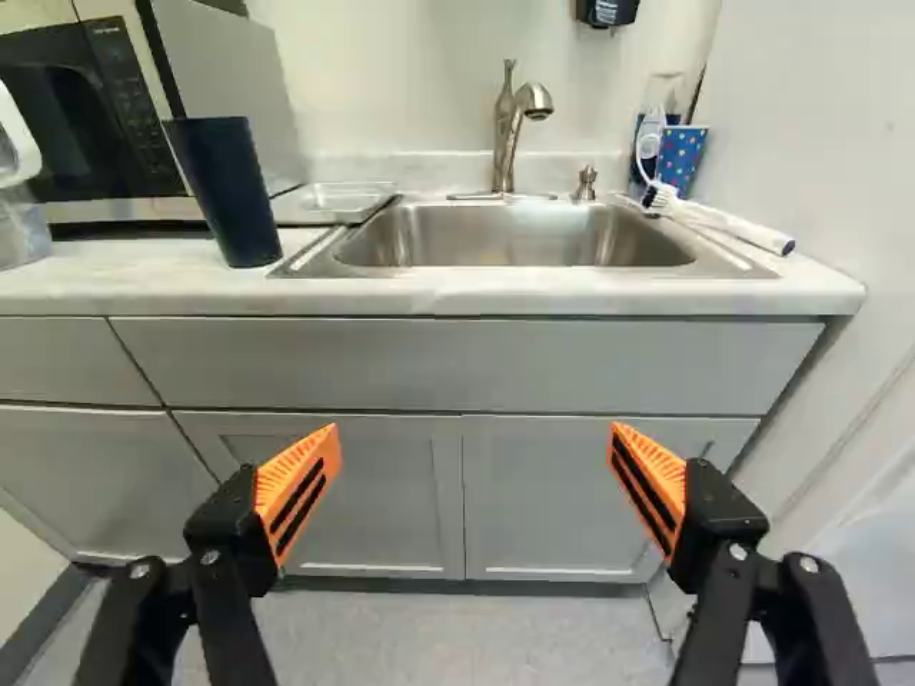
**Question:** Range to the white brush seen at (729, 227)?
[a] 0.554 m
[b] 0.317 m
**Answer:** [a]

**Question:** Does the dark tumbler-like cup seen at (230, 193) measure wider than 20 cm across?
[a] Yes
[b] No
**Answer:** [b]

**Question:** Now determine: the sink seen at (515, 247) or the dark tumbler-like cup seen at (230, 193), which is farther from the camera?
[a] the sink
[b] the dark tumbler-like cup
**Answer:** [a]

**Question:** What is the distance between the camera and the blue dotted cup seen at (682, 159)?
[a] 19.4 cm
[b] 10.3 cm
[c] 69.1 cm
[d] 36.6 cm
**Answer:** [c]

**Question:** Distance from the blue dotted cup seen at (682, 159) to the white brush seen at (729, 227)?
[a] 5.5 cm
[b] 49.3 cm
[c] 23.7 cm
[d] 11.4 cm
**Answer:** [c]

